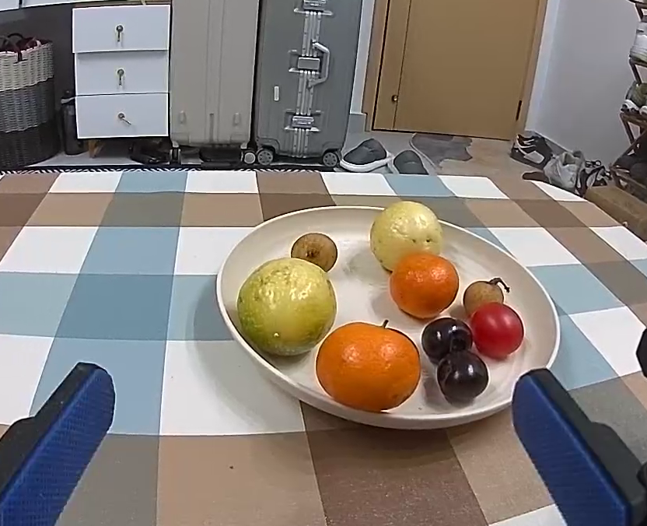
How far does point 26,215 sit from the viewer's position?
1.270 ft

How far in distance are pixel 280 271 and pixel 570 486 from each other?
0.197 metres

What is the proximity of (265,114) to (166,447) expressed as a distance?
2043 millimetres

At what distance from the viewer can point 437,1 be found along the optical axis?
106.41 inches

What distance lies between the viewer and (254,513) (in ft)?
0.629

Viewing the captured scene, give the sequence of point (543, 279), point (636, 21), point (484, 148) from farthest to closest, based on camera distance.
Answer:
point (484, 148), point (636, 21), point (543, 279)

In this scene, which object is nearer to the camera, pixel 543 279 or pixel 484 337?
pixel 484 337

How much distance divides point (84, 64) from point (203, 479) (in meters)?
2.019

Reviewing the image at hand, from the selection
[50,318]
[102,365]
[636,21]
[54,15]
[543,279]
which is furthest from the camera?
[636,21]

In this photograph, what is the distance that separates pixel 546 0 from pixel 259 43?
2.251 meters

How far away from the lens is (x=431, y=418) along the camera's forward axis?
0.214 metres

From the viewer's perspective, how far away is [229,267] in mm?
309

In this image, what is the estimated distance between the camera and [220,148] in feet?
6.934

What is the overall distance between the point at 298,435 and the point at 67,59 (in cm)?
222.4

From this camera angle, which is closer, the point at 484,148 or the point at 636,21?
the point at 636,21

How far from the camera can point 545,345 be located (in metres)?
0.277

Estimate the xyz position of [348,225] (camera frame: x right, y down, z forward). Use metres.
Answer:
(0.021, -0.031, 0.396)

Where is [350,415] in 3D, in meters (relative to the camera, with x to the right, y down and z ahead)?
(0.013, 0.073, 0.220)

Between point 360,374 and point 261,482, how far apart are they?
70 millimetres

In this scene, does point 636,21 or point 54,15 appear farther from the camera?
point 636,21

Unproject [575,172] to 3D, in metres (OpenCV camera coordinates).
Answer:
(1.380, -0.474, 2.326)

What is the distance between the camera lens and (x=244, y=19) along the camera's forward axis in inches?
72.56

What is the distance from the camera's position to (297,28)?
1921 mm
